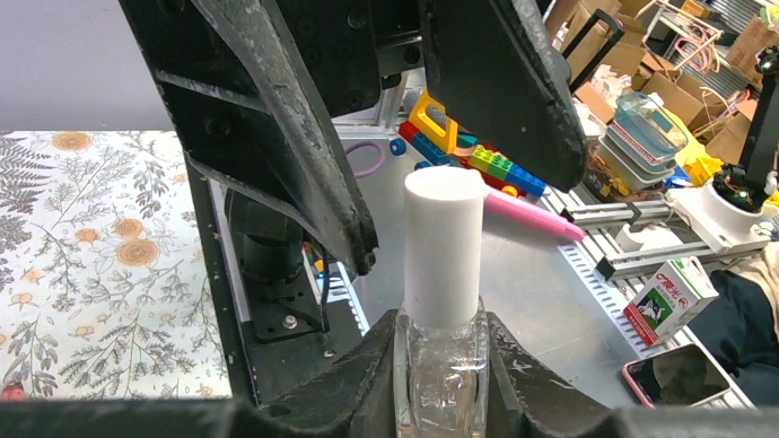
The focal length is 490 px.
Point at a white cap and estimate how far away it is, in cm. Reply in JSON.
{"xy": [444, 199], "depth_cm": 8.8}
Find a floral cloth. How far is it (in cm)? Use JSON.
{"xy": [92, 318], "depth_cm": 46.2}
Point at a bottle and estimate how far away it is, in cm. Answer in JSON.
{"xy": [440, 343], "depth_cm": 10.5}
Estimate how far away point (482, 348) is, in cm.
10.9
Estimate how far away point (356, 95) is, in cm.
15.4
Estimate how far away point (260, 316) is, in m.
0.508
